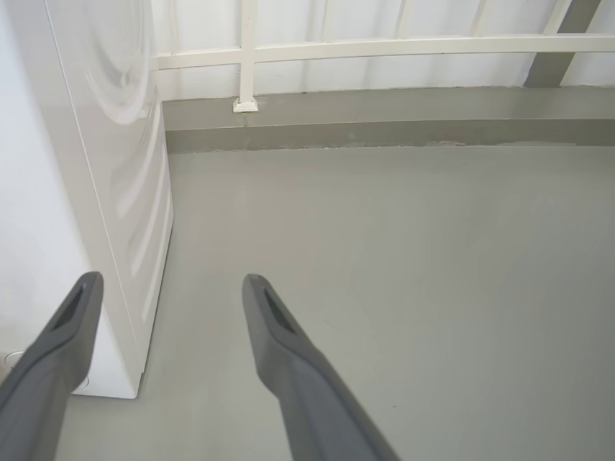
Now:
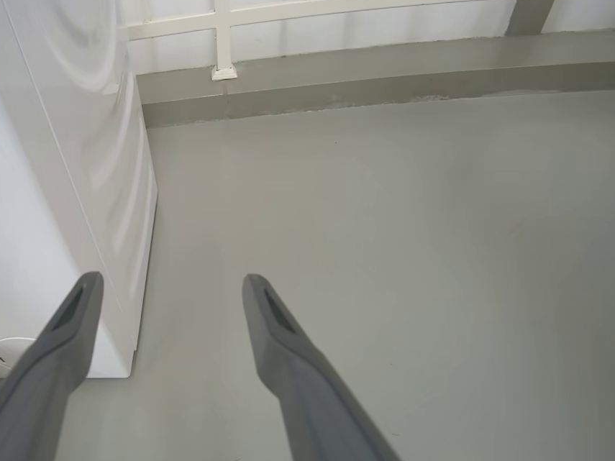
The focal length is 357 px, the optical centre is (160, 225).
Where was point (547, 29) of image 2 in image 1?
[566, 82]
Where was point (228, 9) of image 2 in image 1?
[253, 47]
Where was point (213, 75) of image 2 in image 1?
[235, 107]
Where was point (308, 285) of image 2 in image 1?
[316, 321]
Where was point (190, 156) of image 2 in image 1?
[207, 184]
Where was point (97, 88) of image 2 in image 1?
[129, 122]
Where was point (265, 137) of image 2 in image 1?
[282, 170]
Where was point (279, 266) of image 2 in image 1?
[288, 300]
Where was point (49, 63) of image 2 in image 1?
[90, 103]
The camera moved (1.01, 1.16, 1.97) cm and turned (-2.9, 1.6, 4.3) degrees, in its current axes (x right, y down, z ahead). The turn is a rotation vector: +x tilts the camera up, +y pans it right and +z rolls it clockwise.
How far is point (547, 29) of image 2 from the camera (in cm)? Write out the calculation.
Match in image 1: (566, 82)
Lens distortion: too large to triangulate
Depth ≈ 89.4 cm
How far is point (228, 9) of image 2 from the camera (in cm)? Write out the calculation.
Match in image 1: (253, 47)
Lens distortion: small
With the camera's turn undone = (253, 47) rotated by (2.9, -1.6, -4.3) degrees = (230, 19)
Disparity in y = 19 − 9 = 10 px
Pixels from centre = 19 − 225 = -206 px
Depth = (focal length × move down − pixels from centre × move ahead) ÷ disparity = (357 × 1.16 − (-206) × 1.97) ÷ 10 = (414.12 − (-405.82)) ÷ 10 = 819.94 ÷ 10 = 82.0 cm
